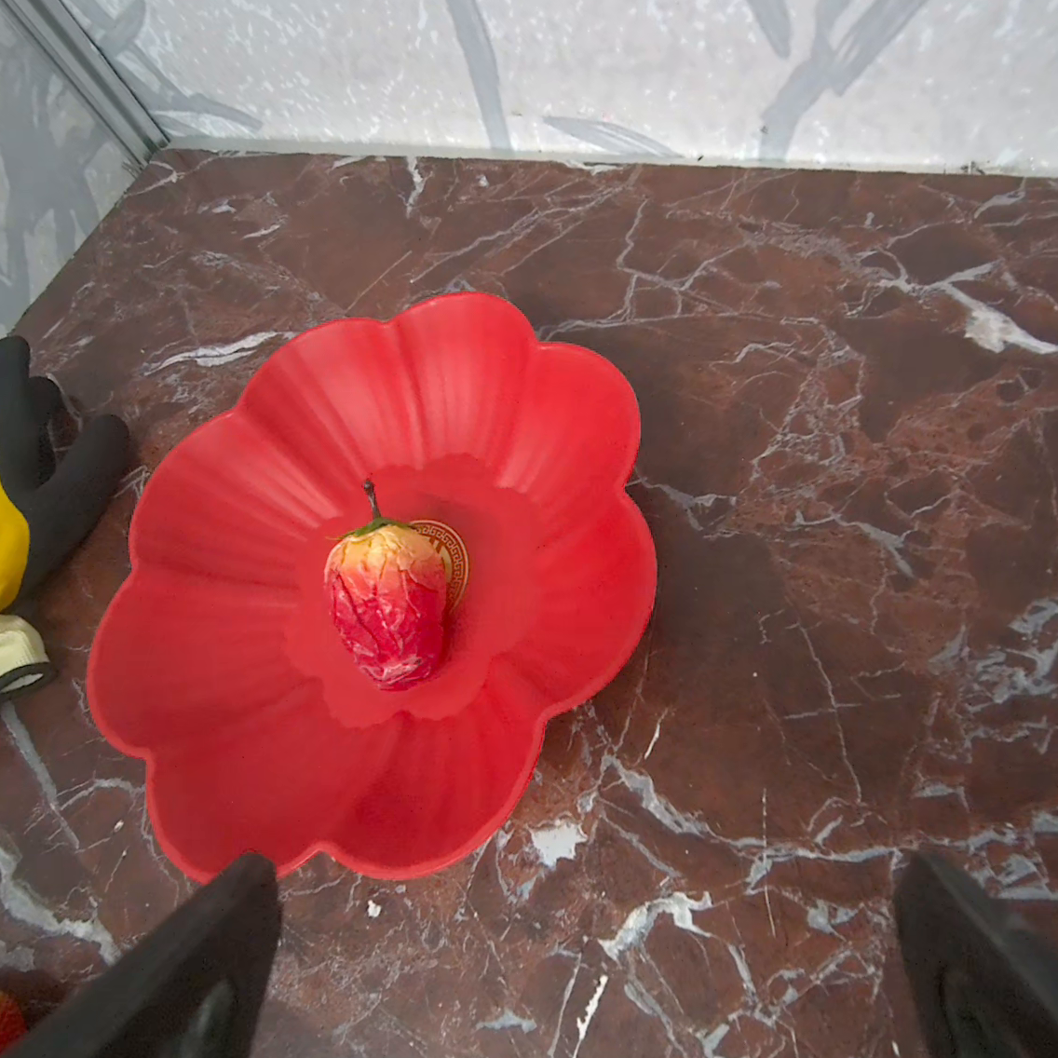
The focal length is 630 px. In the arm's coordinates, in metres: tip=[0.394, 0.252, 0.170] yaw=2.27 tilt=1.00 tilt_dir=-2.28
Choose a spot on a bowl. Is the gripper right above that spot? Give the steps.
Bowl: pixel (489, 427)
Where the gripper would land: (680, 896)
Error right in the image: about -0.080 m
Error up in the image: about 0.199 m
Image right, in the arm's axes = (cos(yaw), sin(yaw)) = (cos(2.27), sin(2.27)) = (-0.644, 0.765)
Image up, in the arm's axes = (-sin(yaw), cos(yaw)) = (-0.765, -0.644)
Move = error right * image right + error up * image up = -0.080 * (-0.644, 0.765) + 0.199 * (-0.765, -0.644) = (-0.101, -0.189) m
Target = tip + move = (0.394, 0.252) + (-0.101, -0.189) = (0.293, 0.063) m
Distance to move = sqrt((-0.101)^2 + (-0.189)^2) = 0.214 m
Lined up (within 0.02 m)? 0.214 >= 0.02, so no
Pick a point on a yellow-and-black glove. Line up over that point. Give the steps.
Yellow-and-black glove: pixel (30, 505)
Where the gripper would land: (680, 896)
Error right in the image: about -0.342 m
Error up in the image: about 0.182 m
Image right, in the arm's axes = (cos(yaw), sin(yaw)) = (cos(2.27), sin(2.27)) = (-0.644, 0.765)
Image up, in the arm's axes = (-sin(yaw), cos(yaw)) = (-0.765, -0.644)
Move = error right * image right + error up * image up = -0.342 * (-0.644, 0.765) + 0.182 * (-0.765, -0.644) = (0.081, -0.379) m
Target = tip + move = (0.394, 0.252) + (0.081, -0.379) = (0.475, -0.127) m
Distance to move = sqrt(0.081^2 + (-0.379)^2) = 0.388 m
Already lined up (within 0.02 m)? 0.388 >= 0.02, so no
